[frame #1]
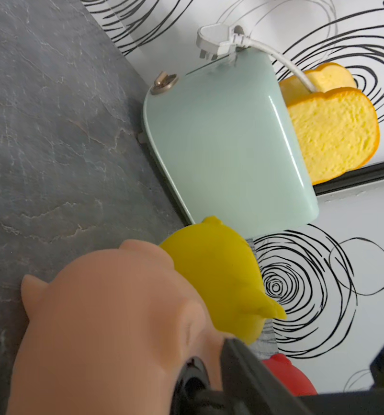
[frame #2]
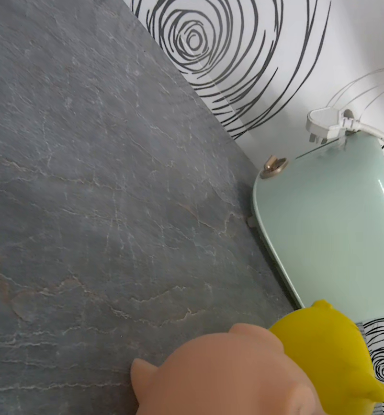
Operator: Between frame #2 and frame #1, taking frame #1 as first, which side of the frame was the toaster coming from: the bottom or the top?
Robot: the top
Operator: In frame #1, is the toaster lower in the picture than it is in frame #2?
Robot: no
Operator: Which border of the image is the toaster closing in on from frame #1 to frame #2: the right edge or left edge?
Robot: right edge
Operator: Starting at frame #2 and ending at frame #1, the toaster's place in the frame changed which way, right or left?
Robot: left
